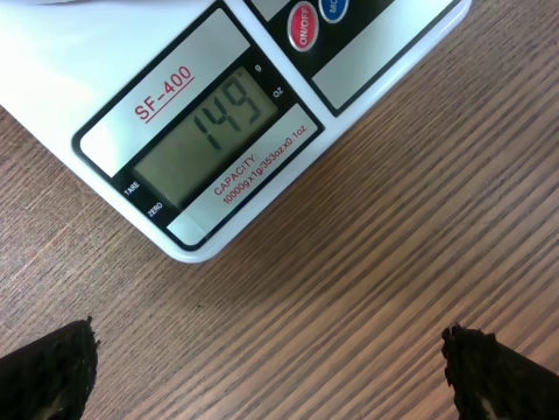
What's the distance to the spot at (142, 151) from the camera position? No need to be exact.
127mm
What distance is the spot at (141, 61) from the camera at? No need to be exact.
120mm
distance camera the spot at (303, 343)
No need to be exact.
170mm
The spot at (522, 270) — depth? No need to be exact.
180mm
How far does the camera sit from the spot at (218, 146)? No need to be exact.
132mm
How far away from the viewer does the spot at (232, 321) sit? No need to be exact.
164mm
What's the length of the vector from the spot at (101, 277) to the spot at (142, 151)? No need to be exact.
60mm
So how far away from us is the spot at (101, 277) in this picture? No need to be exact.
153mm
